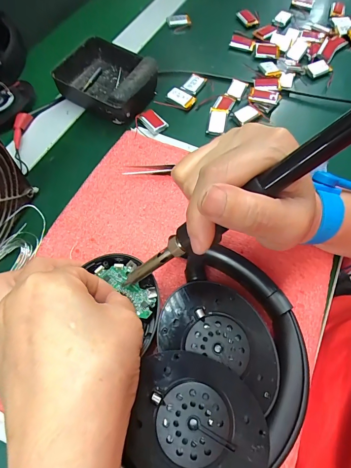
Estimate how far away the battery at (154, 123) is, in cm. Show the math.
Endpoints: (142, 112), (162, 131)
Actual size ≈ 3.0 cm
Apparent size = √((162 - 142)² + (131 - 112)²) = 28 px
Focal length ≈ 300 px
Distance = focal length · actual size / apparent size = 300 · 3.0 / 28 = 32.1 cm
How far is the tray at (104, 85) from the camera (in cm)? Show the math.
Endpoints: (65, 58), (152, 99)
Actual size ≈ 10.5 cm
Apparent size = √((152 - 65)² + (99 - 58)²) = 96 px
Distance = focal length · actual size / apparent size = 300 · 10.5 / 96 = 32.8 cm
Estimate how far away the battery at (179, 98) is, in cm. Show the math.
Endpoints: (169, 91), (193, 105)
Actual size ≈ 3.2 cm
Apparent size = √((193 - 169)² + (105 - 91)²) = 28 px
Distance = focal length · actual size / apparent size = 300 · 3.2 / 28 = 34.3 cm
